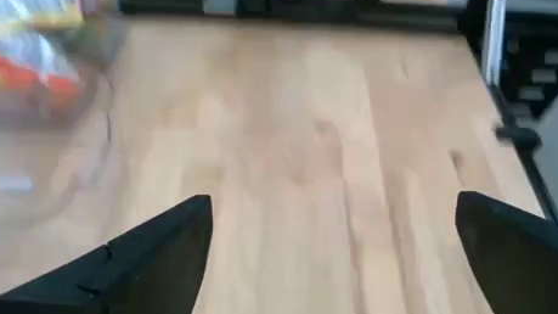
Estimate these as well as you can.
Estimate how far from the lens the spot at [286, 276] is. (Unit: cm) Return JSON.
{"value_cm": 39.2}
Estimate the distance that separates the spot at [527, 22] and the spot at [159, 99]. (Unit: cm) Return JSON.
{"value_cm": 62.2}
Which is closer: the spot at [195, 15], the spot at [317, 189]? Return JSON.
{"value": "spot at [317, 189]"}
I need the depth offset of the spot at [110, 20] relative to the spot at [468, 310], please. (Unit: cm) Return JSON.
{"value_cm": 16.7}
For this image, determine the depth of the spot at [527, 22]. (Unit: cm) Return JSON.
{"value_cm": 65.1}
